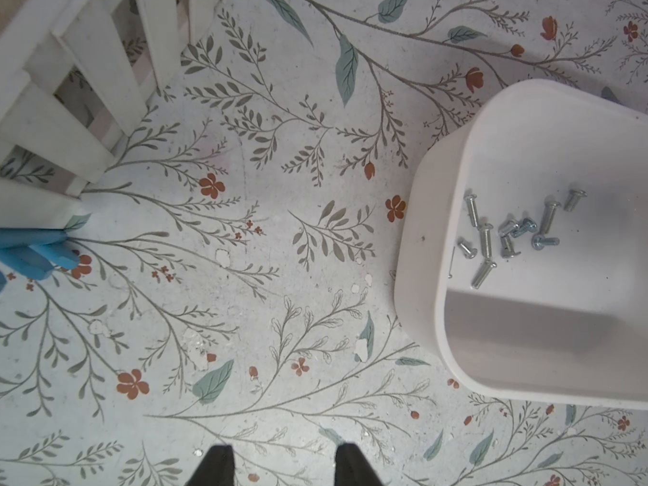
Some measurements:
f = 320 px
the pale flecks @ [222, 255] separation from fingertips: 5 inches
